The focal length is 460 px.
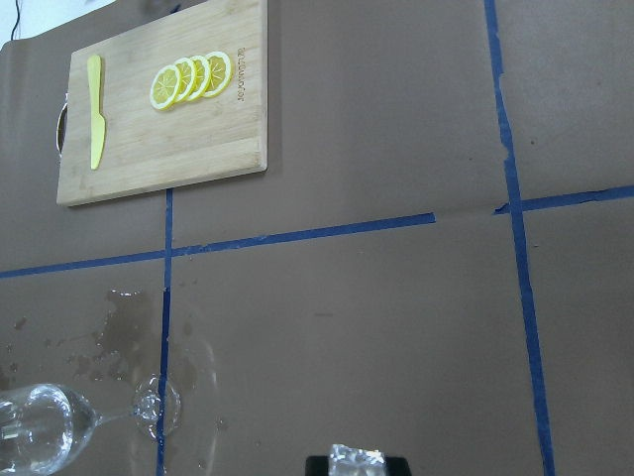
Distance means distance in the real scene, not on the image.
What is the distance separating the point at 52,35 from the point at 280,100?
0.473 meters

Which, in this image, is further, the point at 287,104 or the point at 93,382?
the point at 93,382

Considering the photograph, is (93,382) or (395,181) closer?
(395,181)

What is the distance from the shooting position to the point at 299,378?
1.524ft

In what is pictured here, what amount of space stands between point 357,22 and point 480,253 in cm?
29.3

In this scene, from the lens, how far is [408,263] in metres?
0.442

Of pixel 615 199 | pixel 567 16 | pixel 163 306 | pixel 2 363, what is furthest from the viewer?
pixel 2 363

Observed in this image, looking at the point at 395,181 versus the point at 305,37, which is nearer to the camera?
the point at 395,181

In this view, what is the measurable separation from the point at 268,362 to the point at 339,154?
0.766 ft

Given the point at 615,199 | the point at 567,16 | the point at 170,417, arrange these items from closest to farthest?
the point at 615,199, the point at 567,16, the point at 170,417

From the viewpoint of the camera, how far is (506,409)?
38.6 cm

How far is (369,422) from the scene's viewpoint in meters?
0.428

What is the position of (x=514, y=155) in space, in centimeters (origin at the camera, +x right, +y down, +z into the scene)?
(18.0, -7.5, 42.1)

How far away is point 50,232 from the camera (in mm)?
658

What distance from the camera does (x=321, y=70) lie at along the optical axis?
0.523 m

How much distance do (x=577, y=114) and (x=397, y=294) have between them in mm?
227

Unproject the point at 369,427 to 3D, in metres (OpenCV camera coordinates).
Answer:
(0.047, 0.179, 0.428)

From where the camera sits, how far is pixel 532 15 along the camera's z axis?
17.22 inches

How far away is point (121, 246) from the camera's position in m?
0.596

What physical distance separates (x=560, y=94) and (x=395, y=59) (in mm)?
166

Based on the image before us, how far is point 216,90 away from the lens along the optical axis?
55.4 centimetres

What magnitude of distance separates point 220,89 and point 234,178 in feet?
0.362

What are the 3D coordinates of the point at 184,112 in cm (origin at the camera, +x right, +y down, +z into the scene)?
(-16.7, -15.5, 57.2)
